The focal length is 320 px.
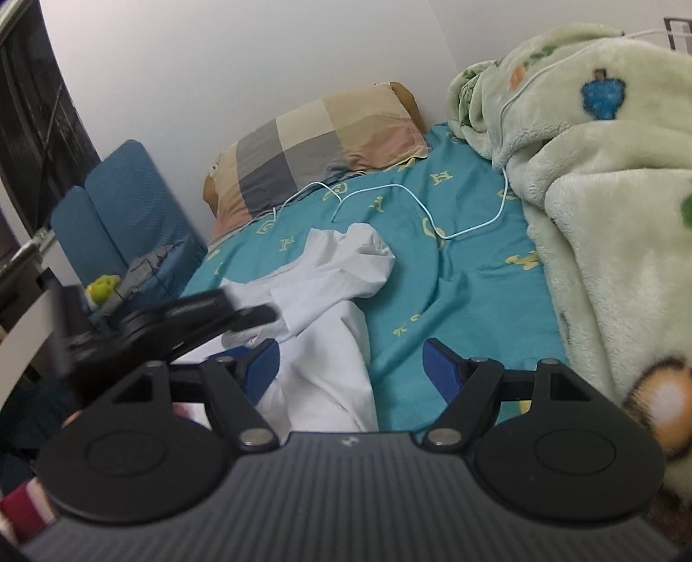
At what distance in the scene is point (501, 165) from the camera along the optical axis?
41.4cm

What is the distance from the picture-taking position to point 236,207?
3.098ft

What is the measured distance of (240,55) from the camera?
96.6cm

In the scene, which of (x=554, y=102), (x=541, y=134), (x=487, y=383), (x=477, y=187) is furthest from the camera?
(x=477, y=187)

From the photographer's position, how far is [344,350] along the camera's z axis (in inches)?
11.71

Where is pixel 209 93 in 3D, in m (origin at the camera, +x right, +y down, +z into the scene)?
(-0.552, -0.679, 1.023)

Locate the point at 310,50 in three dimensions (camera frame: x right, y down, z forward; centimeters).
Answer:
(-15.2, -80.9, 98.8)

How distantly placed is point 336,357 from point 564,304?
205 mm

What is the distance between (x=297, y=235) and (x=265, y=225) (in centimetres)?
20.5

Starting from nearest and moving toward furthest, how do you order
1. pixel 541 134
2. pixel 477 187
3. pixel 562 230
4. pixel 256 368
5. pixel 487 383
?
pixel 487 383 < pixel 256 368 < pixel 562 230 < pixel 541 134 < pixel 477 187

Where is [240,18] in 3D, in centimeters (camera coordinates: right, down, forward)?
(-42.2, -94.5, 88.8)

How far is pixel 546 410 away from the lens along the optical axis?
0.191 feet

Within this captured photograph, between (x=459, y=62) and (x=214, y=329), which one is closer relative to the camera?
(x=214, y=329)

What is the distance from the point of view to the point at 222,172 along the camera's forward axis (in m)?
1.015

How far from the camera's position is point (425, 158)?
0.776m

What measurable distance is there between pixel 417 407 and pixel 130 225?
139.8cm

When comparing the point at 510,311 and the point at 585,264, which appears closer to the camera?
the point at 585,264

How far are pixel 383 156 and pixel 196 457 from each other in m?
0.879

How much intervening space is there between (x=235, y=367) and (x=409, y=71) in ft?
4.159

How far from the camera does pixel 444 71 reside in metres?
1.063

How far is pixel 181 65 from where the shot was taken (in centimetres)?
94.7

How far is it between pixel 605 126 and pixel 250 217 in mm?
898

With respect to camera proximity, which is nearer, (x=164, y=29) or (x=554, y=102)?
(x=554, y=102)
